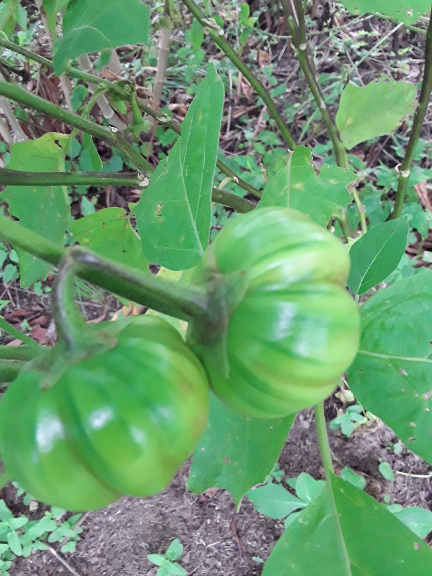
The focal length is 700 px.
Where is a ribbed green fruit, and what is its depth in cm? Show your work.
Position in the image: (279, 314)
Edge pixels: (277, 416), (280, 208)
Apparent size = √((280 - 277)² + (416 - 208)²) = 208 px
Real size ≈ 6.3 cm
Distance from the camera = focal length × real size / apparent size = 700 × 6.3 / 208 = 21.2 cm
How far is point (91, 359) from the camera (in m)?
0.20
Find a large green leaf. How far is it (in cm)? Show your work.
Position in the image: (184, 185)
Edge pixels: (163, 264), (212, 64)
Apparent size = √((212 - 163)² + (264 - 64)²) = 206 px
Real size ≈ 9.1 cm
Distance from the camera = focal length × real size / apparent size = 700 × 9.1 / 206 = 30.9 cm
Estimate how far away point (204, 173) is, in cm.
29.1
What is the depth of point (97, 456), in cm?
20.0
